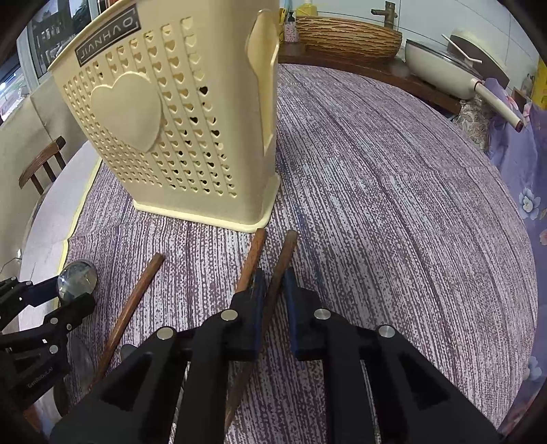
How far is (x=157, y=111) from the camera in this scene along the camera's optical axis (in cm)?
7.5

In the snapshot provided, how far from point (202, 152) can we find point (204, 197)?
0.039 metres

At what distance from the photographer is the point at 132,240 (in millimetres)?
149

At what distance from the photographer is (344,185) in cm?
17.1

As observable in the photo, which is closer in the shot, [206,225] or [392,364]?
[392,364]

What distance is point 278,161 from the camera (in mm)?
191

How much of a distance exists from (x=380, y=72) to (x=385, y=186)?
0.502 metres

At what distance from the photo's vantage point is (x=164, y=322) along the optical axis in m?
0.113

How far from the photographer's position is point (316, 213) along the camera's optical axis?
0.156 meters

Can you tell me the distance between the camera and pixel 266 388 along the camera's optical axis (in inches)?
3.55

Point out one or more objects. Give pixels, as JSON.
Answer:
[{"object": "white pan", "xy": [444, 68]}, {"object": "woven basket", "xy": [345, 37]}]

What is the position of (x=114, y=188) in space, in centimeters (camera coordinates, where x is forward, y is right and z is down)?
(18.7, -18.1, -3.7)

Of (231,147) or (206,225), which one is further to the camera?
(206,225)

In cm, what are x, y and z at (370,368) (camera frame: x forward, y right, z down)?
(5.9, 3.7, 5.6)

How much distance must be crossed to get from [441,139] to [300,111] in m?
0.219

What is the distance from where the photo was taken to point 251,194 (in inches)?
4.82

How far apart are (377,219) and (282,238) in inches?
3.01
